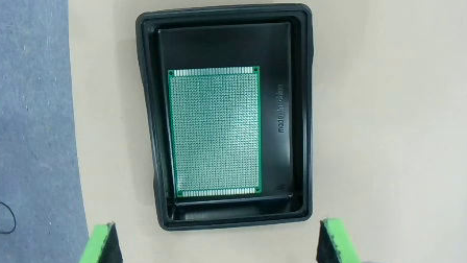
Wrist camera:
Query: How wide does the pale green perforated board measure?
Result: 7.8 centimeters
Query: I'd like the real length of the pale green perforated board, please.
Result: 11.6 centimeters
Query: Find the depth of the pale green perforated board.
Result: 32.5 centimeters
